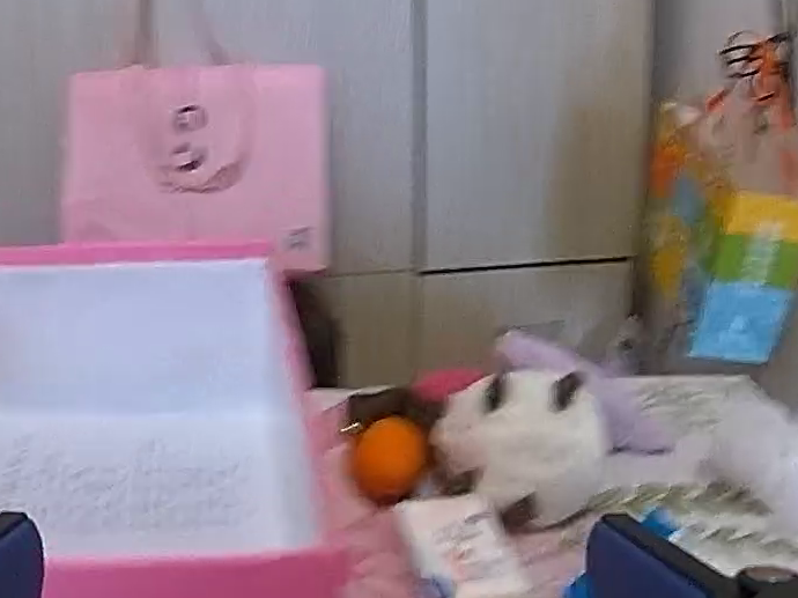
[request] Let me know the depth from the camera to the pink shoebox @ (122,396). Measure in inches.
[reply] About 20.0in
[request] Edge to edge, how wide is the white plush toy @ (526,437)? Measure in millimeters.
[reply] About 85mm
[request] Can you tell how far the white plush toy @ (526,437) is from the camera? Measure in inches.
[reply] About 15.4in
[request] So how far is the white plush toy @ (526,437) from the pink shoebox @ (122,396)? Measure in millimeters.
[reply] About 243mm
